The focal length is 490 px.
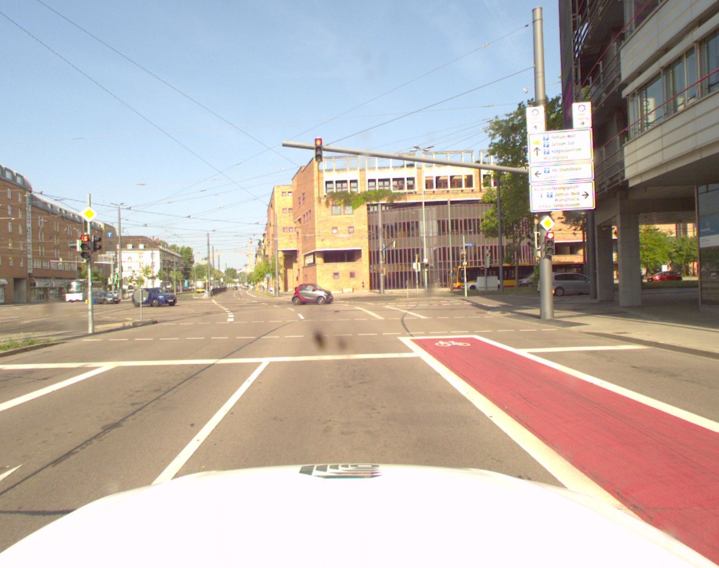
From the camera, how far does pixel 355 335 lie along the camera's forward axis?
13.9 meters

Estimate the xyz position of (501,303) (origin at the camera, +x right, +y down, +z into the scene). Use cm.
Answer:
(847, 112, 3014)

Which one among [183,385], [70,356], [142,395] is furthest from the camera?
[70,356]

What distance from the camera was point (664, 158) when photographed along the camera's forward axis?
1448 cm

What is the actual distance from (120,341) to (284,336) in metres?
4.39

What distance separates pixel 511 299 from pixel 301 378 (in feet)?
89.0

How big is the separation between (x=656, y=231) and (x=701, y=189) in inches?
2836

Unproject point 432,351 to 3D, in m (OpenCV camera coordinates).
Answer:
(1.51, 1.40, 10.43)

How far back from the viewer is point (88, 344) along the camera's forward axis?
12208 millimetres

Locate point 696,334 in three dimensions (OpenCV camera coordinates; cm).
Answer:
(763, 113, 1165)

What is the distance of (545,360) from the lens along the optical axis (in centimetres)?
915

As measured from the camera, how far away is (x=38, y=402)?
6157mm

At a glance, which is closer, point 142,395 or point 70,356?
point 142,395

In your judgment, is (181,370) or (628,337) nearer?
(181,370)

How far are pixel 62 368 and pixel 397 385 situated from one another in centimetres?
616

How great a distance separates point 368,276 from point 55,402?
66.5 m

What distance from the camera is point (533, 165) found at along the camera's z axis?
18.4 meters

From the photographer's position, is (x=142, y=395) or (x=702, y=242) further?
(x=702, y=242)

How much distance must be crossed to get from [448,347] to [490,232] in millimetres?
44017

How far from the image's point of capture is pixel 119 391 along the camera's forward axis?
6.69 m

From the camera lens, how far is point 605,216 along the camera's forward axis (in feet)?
79.3

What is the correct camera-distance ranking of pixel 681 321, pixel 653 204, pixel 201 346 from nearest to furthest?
pixel 201 346 → pixel 681 321 → pixel 653 204

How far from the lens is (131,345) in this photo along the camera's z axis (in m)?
11.9
